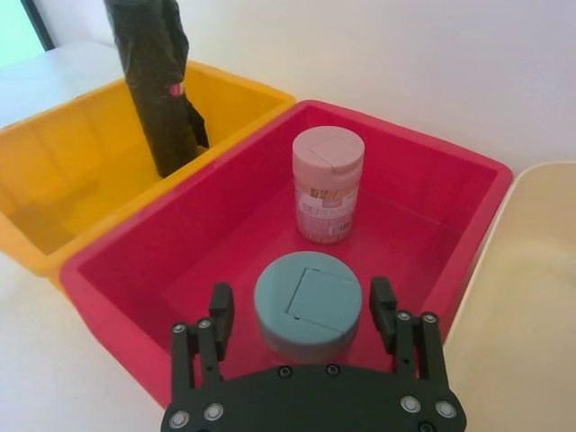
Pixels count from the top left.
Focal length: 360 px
Say which is more distant from the camera: the point at (389, 70) or the grey-lidded jar located at (308, 301).
That would be the point at (389, 70).
Give an estimate of the distance between the point at (389, 70) and the grey-lidded jar located at (308, 301).
It's about 28.4 centimetres.
Now determine: the point at (109, 237) or the point at (376, 281), which is farther from the camera?
The point at (109, 237) is the farther one.
Is the point at (357, 312) located more distant from the camera compared to the point at (239, 37)?
No
How far is the point at (493, 177) from me, looking through this camera?
The point at (493, 177) sits about 24.3 centimetres away.
Looking at this photo, what's the depth of the point at (73, 138)?
Estimated at 33.0 centimetres.
